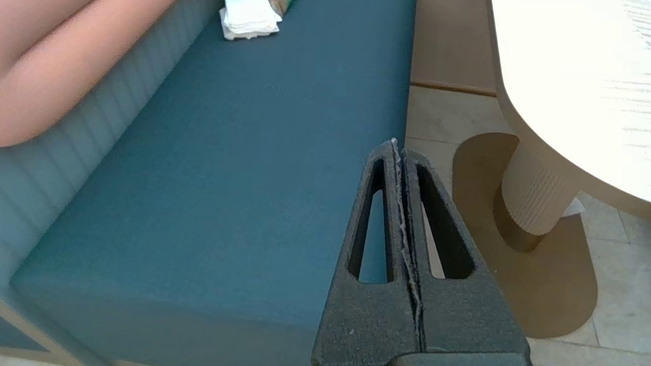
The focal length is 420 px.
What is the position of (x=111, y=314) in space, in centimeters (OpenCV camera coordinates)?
(-33.2, 20.5, 67.5)

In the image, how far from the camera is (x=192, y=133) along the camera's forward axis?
83.5 cm

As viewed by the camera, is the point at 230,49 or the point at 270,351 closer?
the point at 270,351

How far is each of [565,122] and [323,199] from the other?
0.421 metres

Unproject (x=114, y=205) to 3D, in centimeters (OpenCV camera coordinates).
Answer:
(-35.0, 3.7, 72.4)

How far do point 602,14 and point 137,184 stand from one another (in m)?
0.776

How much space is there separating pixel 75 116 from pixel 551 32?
751mm

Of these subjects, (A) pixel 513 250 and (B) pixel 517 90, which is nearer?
(B) pixel 517 90

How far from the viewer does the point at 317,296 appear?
0.603m

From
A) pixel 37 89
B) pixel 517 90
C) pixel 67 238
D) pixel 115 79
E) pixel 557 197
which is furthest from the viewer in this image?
pixel 557 197

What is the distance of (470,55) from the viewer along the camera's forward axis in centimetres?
165.7

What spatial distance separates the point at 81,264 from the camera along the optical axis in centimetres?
65.4

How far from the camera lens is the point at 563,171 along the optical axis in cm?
35.3

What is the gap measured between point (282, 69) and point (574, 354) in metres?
1.023

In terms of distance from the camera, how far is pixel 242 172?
2.507 ft

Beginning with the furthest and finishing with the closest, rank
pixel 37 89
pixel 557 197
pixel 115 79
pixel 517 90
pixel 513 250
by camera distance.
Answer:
pixel 513 250 → pixel 557 197 → pixel 115 79 → pixel 37 89 → pixel 517 90

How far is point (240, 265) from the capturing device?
639mm

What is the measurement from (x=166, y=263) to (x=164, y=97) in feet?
1.393

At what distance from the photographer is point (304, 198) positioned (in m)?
0.723

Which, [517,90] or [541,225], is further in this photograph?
[541,225]

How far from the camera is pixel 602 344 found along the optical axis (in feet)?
3.393

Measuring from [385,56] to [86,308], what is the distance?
2.646 feet

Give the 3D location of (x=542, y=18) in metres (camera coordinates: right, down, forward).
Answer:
(0.286, -0.217, 0.520)
